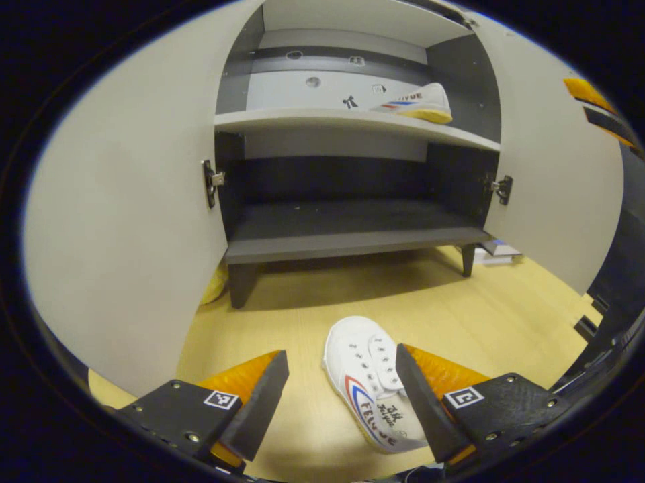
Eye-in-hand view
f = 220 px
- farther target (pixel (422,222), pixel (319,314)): pixel (422,222)
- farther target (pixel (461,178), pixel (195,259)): pixel (461,178)
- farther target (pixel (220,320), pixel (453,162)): pixel (453,162)
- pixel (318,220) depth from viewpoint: 370 mm
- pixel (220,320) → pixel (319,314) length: 160 mm
